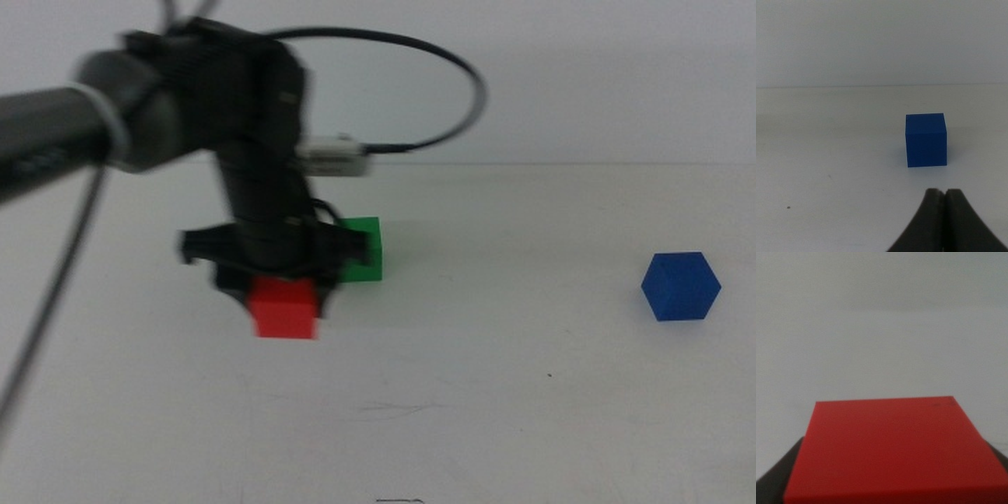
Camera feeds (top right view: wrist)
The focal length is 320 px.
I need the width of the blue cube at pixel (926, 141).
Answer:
4.9 cm, roughly.
